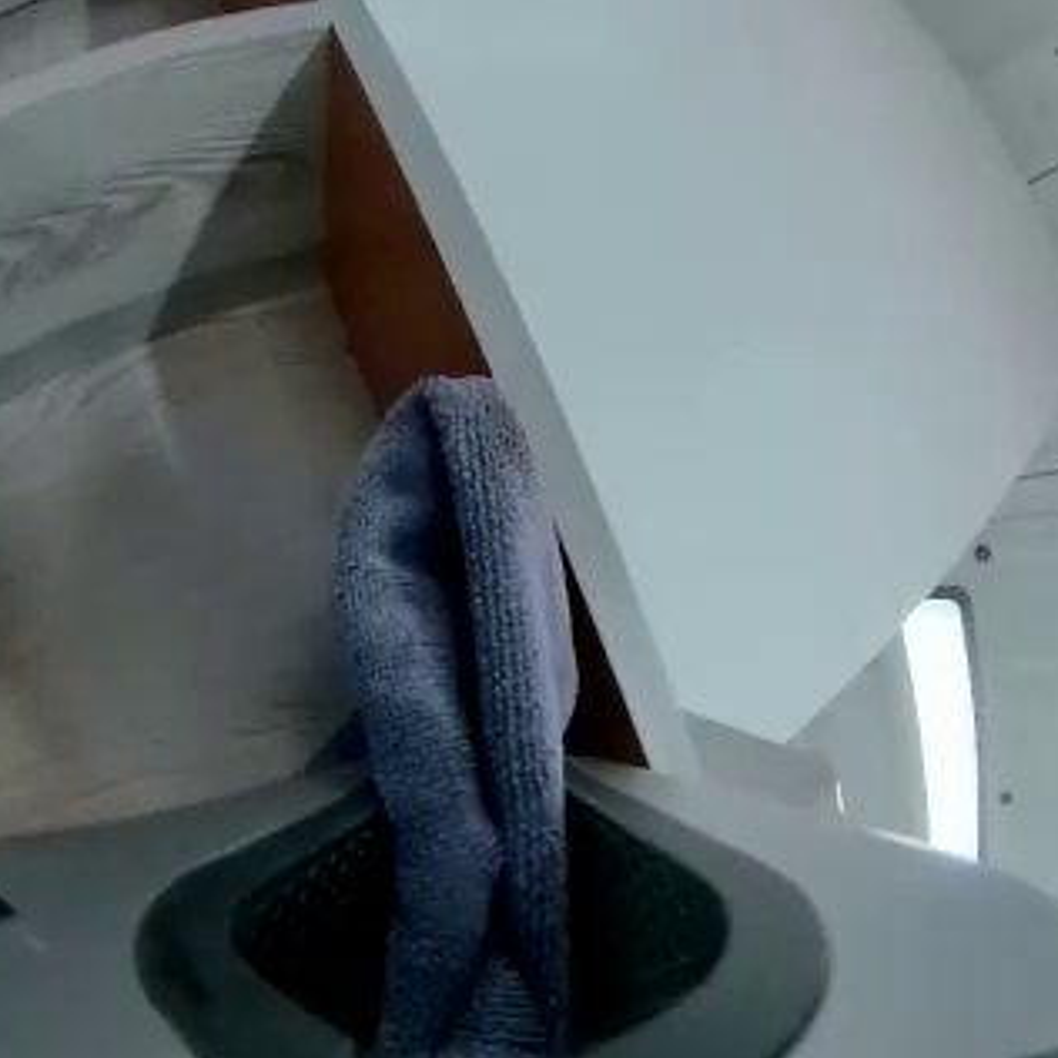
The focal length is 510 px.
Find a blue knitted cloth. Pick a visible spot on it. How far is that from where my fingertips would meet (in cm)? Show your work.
Where the fingertips would meet: at (464, 755), depth ≈ 10.7 cm
Blue knitted cloth: at (450, 590), depth ≈ 8.7 cm
Ahead = object depth − fingertip depth = 8.7 − 10.7 = -2.0 cm
Right of the fingertips ≈ -0.1 cm
Down from the fingertips ≈ -4.0 cm
Straight-line distance = √(ahead² + right² + down²) = √((-2.0)² + (-0.1)² + (-4.0)²) = 4.5 cm
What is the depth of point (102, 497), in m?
0.187
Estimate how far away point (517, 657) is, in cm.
7.8
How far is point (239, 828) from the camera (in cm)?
6.4
